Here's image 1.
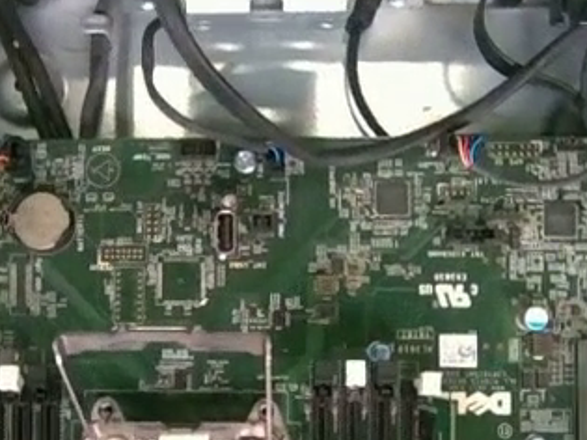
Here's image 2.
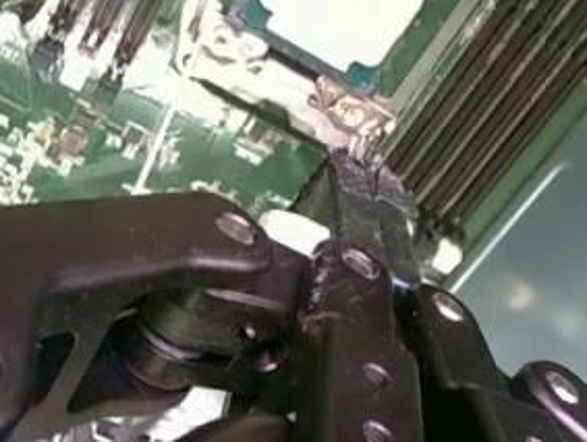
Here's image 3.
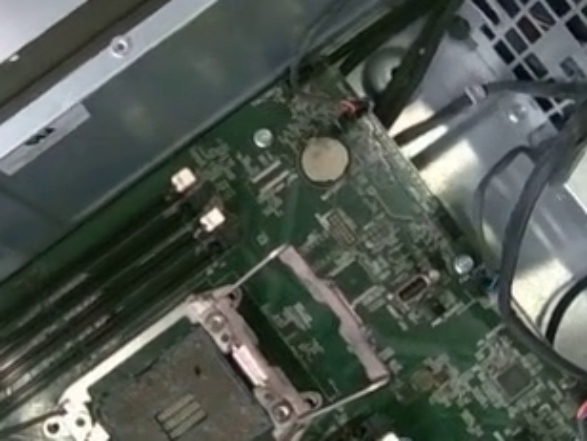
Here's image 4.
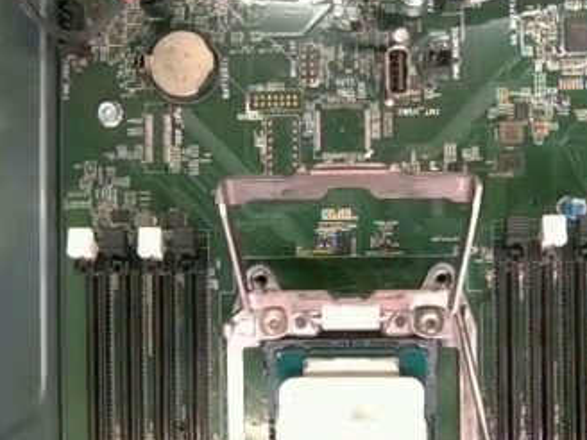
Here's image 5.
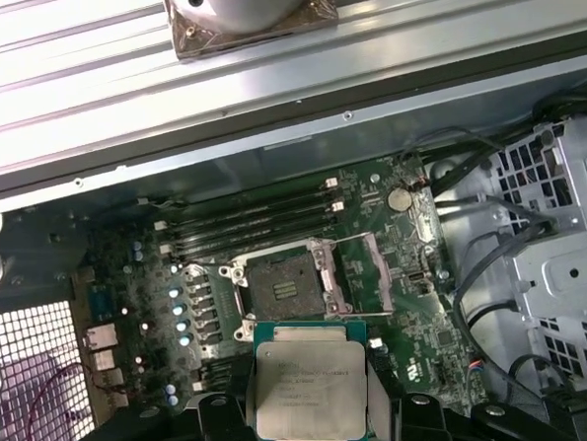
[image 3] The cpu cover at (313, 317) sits 323 mm from the camera.
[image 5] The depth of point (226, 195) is 340 mm.
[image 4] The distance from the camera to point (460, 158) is 216 mm.
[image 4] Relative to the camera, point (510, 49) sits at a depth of 214 mm.
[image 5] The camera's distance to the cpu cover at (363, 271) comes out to 335 mm.
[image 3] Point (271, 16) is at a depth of 253 mm.
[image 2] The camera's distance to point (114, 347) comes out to 108 mm.
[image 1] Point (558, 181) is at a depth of 262 mm.
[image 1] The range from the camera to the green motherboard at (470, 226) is 261 mm.
